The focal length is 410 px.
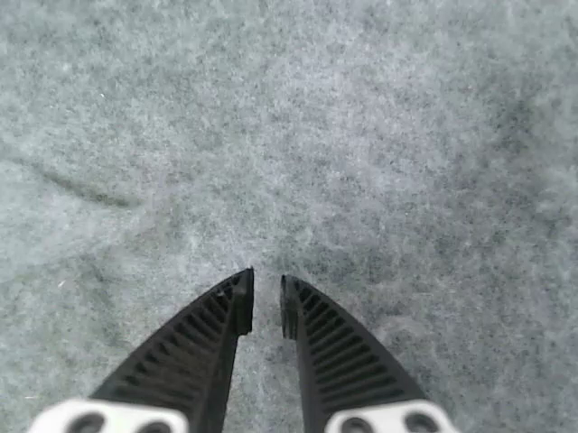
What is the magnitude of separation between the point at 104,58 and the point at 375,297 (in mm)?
138

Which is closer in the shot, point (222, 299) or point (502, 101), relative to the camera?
point (222, 299)

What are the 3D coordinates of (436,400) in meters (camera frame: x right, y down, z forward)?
(0.048, 0.064, 0.142)

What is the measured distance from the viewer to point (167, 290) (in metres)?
0.147

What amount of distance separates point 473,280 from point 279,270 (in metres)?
0.071

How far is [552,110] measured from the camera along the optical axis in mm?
155

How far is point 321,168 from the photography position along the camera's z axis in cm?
15.4

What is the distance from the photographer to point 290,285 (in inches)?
4.89

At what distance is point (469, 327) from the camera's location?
14.6 cm

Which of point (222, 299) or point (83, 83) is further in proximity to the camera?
point (83, 83)

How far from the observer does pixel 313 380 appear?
3.57 inches

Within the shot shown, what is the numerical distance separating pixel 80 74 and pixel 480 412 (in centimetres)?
19.3

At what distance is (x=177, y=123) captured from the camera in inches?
6.14

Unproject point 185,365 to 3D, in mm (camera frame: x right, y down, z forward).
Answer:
(-24, 32, 87)

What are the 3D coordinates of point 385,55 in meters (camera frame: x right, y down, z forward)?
(0.034, -0.063, 0.159)

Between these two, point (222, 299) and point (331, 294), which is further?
point (331, 294)

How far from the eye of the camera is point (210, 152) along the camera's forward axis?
6.08 inches

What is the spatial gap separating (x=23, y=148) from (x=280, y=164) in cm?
9.7

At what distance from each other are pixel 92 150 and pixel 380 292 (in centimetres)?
12.0

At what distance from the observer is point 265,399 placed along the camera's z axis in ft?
0.472
